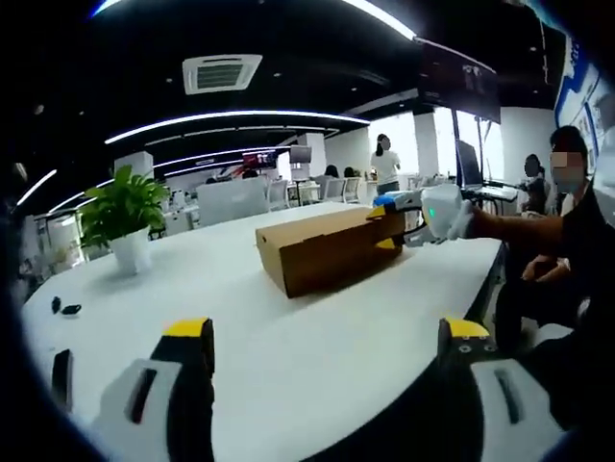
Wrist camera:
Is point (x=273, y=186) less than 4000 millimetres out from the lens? Yes.
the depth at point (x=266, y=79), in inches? Maybe 101.2 inches.
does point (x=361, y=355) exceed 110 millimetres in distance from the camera Yes.
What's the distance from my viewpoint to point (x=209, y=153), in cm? The depth is 492.8 centimetres.
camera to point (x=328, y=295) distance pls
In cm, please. About 31.9 centimetres from the camera.
